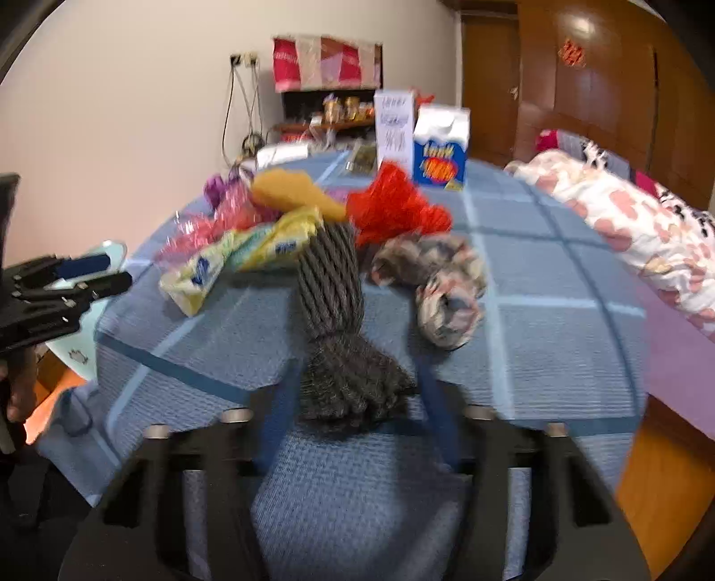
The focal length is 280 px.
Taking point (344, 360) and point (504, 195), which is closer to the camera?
point (344, 360)

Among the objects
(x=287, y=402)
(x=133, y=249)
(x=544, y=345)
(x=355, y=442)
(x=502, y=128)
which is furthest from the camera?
(x=502, y=128)

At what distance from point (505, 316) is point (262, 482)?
17.4 centimetres

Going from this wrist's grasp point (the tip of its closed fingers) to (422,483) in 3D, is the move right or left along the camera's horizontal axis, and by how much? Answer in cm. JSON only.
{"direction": "right", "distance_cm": 2.7}

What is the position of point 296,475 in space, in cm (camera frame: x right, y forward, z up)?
(-2.5, 9.9, -7.9)

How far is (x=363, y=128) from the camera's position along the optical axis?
59.44 inches

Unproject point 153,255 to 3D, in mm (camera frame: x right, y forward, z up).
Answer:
(-229, 252, 44)

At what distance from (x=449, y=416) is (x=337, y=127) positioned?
148.5cm

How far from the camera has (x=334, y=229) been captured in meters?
0.163

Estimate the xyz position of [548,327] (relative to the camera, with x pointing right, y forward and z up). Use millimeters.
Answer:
(133, 154, -23)

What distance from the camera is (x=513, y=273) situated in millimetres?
202

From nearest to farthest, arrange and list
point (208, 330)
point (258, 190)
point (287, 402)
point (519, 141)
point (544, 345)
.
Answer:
point (287, 402)
point (544, 345)
point (208, 330)
point (258, 190)
point (519, 141)

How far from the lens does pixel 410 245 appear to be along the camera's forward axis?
0.189 meters

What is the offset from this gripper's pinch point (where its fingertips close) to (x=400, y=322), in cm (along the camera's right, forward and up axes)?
(2.9, 4.6, 1.8)

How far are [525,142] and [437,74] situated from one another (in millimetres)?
1322

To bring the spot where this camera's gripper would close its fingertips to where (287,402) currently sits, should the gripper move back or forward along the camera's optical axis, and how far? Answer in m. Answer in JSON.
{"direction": "back", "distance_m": 0.040}

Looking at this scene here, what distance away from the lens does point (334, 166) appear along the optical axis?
0.430 metres

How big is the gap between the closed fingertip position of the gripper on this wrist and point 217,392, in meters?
0.079

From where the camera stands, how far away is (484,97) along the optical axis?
8.853 ft

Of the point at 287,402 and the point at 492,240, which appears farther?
the point at 492,240

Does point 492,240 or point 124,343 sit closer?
point 124,343

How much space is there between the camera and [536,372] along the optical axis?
129 millimetres

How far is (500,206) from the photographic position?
29.8 cm

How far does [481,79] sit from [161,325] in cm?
418.0

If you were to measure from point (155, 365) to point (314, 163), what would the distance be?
0.414 m

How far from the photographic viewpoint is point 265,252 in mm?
192

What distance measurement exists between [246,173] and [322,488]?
0.897ft
